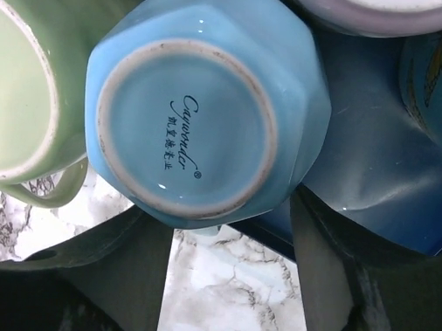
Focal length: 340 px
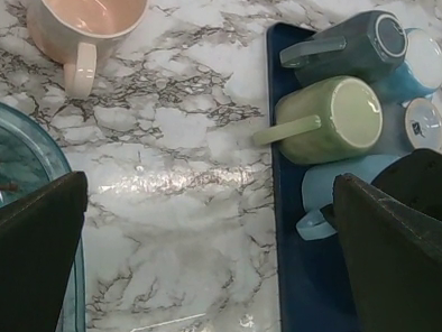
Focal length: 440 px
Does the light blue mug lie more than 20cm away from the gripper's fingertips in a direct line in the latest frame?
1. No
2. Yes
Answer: 2. Yes
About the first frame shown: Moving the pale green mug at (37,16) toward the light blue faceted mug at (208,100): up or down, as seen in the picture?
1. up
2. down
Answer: 2. down
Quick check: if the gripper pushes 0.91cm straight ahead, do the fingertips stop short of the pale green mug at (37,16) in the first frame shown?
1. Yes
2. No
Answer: 1. Yes
